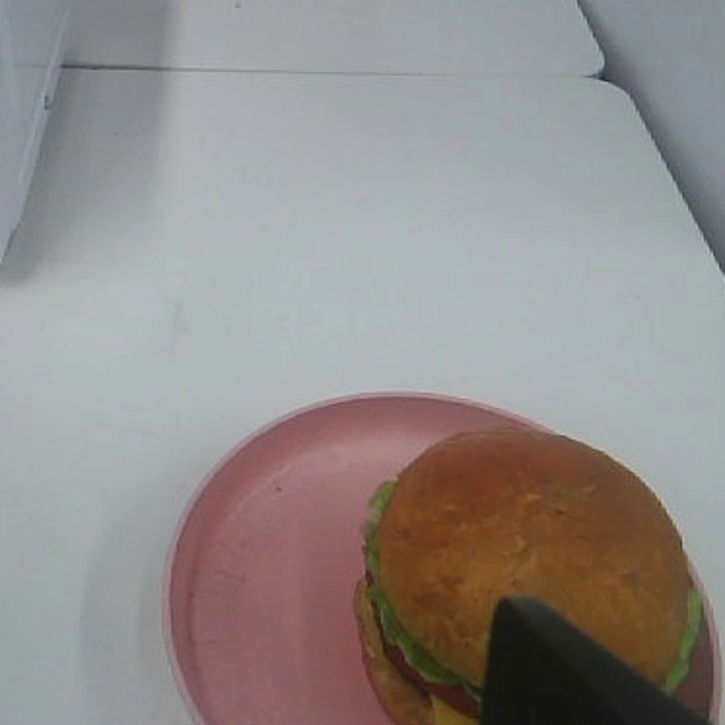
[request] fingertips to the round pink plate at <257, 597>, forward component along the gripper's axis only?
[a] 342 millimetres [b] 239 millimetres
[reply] b
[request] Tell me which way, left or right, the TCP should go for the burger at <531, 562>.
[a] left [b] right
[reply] b
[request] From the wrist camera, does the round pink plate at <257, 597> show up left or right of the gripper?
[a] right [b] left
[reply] a
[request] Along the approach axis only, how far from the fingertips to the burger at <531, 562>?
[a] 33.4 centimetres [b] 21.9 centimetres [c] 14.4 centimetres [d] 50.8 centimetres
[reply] c
